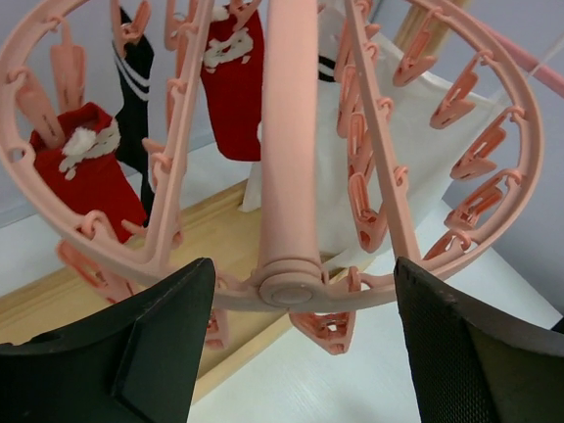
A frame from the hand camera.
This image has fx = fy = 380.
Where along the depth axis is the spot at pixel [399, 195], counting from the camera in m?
0.180m
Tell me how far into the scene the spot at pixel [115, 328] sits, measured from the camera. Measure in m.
0.083m
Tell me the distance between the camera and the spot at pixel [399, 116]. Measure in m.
0.401m
